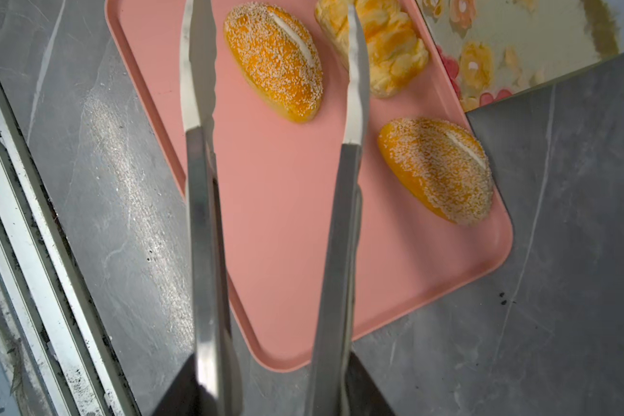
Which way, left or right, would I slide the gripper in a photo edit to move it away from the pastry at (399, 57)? Left.
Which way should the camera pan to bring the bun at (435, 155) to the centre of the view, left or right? Right.
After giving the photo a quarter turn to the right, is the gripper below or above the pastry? Above.
